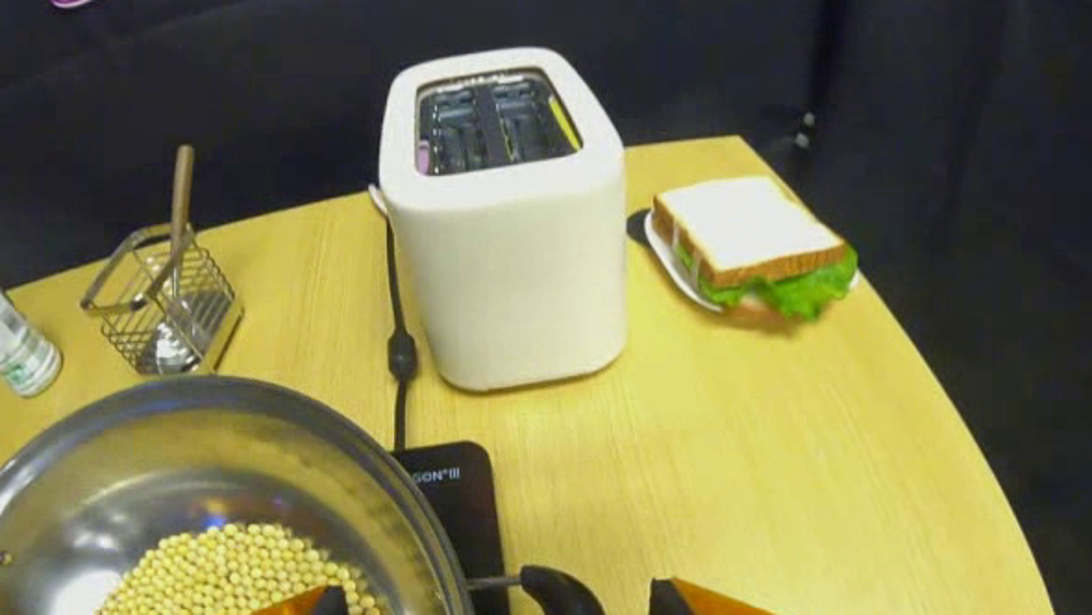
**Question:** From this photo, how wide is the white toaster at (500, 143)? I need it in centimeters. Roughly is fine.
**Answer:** 11

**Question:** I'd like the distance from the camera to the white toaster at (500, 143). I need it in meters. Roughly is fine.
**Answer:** 0.30

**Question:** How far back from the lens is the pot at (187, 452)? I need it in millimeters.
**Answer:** 250

